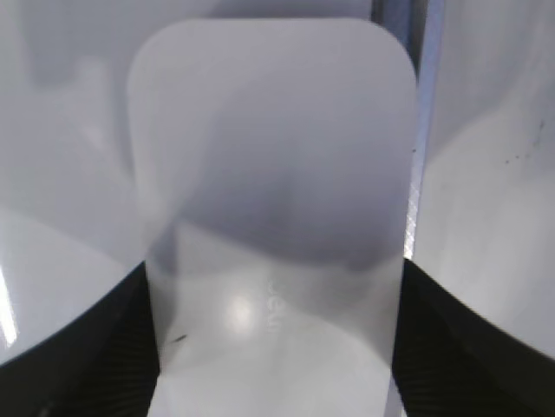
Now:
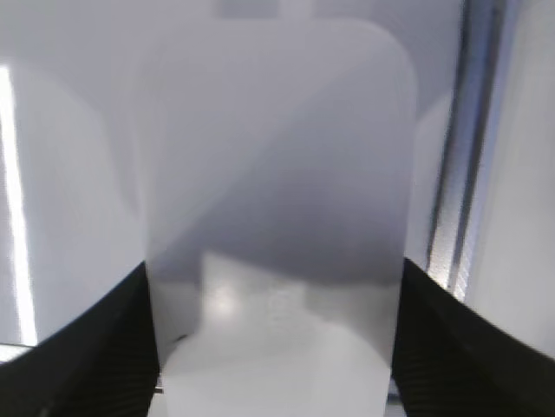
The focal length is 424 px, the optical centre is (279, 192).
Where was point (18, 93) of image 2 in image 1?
out of view
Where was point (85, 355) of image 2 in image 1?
on the gripper
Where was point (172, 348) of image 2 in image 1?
moved
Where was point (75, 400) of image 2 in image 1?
on the gripper
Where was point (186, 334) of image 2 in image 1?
moved
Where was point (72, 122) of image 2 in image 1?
out of view
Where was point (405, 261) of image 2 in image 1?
on the gripper
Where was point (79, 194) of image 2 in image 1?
out of view
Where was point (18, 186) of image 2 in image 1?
out of view
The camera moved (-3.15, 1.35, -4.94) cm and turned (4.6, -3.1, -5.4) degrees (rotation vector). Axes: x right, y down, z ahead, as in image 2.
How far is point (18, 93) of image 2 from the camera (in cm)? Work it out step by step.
In image 1: out of view, so can't triangulate
Estimated depth ≈ 18.5 cm
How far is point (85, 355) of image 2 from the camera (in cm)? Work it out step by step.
In image 1: it moves with the camera, so can't triangulate
Estimated depth ≈ 7.4 cm
